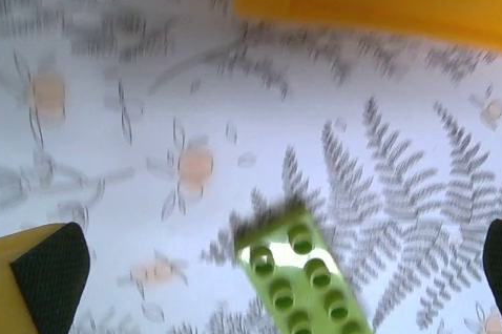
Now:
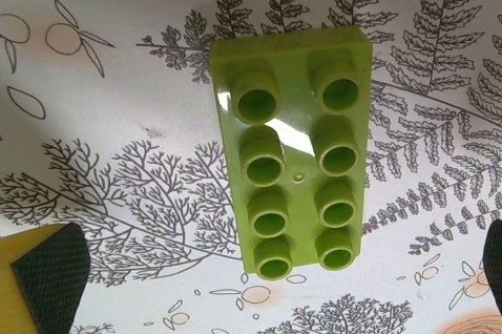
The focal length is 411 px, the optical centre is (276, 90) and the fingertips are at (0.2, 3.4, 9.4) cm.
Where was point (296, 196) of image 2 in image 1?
[313, 312]
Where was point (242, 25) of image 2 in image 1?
[245, 229]
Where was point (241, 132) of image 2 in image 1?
[265, 286]
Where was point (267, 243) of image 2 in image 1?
out of view
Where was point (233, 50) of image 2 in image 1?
[245, 242]
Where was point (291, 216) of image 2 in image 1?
[315, 325]
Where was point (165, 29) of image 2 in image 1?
[210, 245]
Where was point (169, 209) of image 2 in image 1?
out of view
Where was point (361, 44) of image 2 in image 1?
[305, 214]
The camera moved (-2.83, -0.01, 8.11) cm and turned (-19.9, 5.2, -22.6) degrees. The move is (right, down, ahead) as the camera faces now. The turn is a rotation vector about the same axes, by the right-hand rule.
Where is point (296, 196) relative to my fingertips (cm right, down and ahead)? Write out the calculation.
Same point in image 1: (313, 312)
Lens distortion: small
With the camera's turn undone = (313, 312) rotated by (19.9, -5.2, 22.6) degrees = (222, 145)
Shift in x = 222 - 296 = -74 px
Pixels from centre = 222 - 276 = -54 px
Depth = (focal length · move right - pixels from centre · move ahead) / shift = (411 · (-2.83) - (-54) · 8.11) / (-74) = (-1163.13 - (-437.94)) / (-74) = -725.19 / (-74) = 9.8 cm
Right of the camera = (x - centre x) · depth / focal length = (296 - 276) · 9.8 / 411 = 0.5 cm
Down from the camera = (y - centre y) · depth / focal length = (196 - 90) · 9.8 / 411 = 2.5 cm
From the fingertips = (right, down, depth) - fingertips = (0.5, 2.5, 9.8) - (0.2, 3.4, 9.4) = (0.3, -0.9, 0.4) cm
Between the fingers? maybe
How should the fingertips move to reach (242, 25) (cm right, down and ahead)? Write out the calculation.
Same point in image 1: (245, 229)
Lens distortion: small
With the camera's turn undone = (245, 229) rotated by (19.9, -5.2, 22.6) degrees = (188, 57)
Shift in x = 188 - 242 = -54 px
Pixels from centre = 188 - 276 = -88 px
Depth = (focal length · move right - pixels from centre · move ahead) / shift = (411 · (-2.83) - (-88) · 8.11) / (-54) = (-1163.13 - (-713.68)) / (-54) = -449.45 / (-54) = 8.3 cm
Right of the camera = (x - centre x) · depth / focal length = (242 - 276) · 8.3 / 411 = -0.7 cm
Down from the camera = (y - centre y) · depth / focal length = (25 - 90) · 8.3 / 411 = -1.3 cm
From the fingertips = (right, down, depth) - fingertips = (-0.7, -1.3, 8.3) - (0.2, 3.4, 9.4) = (-0.9, -4.7, -1.1) cm
Between the fingers? no
